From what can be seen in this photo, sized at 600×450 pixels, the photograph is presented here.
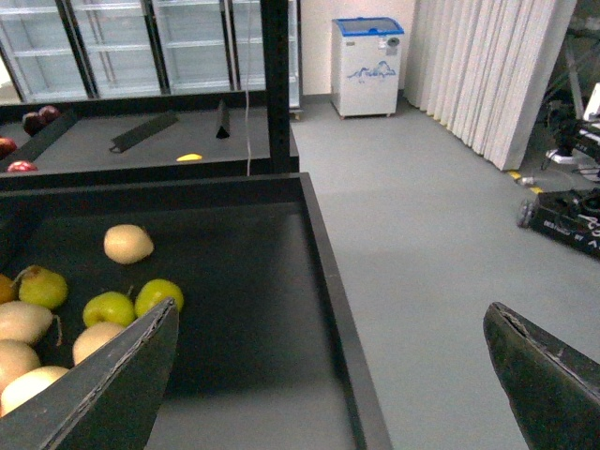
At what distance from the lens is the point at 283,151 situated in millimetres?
906

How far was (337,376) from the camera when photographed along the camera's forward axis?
20.78 inches

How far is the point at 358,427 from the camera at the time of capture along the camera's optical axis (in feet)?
1.40

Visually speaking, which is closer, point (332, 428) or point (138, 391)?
point (138, 391)

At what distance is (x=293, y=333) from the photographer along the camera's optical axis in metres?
0.60

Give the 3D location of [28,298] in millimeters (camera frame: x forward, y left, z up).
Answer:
(623, 458, -117)

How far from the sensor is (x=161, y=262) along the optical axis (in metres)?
0.76

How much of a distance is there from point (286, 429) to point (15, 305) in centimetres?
47.4

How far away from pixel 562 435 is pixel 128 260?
0.77 metres

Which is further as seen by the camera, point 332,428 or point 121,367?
point 332,428

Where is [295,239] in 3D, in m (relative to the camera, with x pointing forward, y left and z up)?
(0.821, 0.010, -0.022)

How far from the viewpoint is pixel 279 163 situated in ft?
3.02

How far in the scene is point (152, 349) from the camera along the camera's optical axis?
3.26 inches

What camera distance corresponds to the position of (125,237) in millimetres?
735

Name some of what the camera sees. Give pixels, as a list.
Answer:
- white freezer (367,56)

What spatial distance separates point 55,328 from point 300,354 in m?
0.40

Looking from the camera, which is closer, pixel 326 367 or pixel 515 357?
pixel 515 357

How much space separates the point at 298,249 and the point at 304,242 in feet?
0.09
